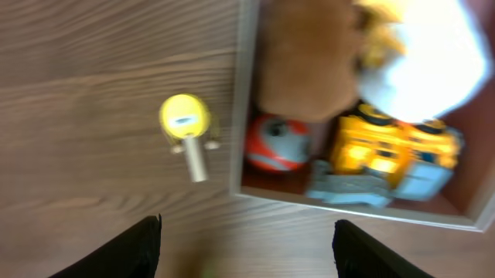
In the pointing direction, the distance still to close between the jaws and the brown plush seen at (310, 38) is 103 mm.
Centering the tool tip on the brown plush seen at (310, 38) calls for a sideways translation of 40 mm to the right.
